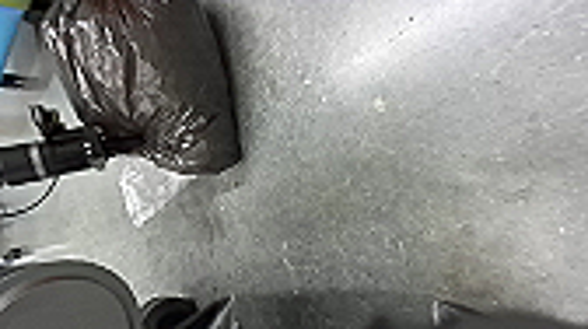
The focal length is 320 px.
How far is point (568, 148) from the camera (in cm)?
29.1
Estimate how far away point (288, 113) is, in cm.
48.3
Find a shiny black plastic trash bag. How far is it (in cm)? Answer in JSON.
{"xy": [134, 47], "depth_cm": 43.1}
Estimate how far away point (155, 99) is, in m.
0.459
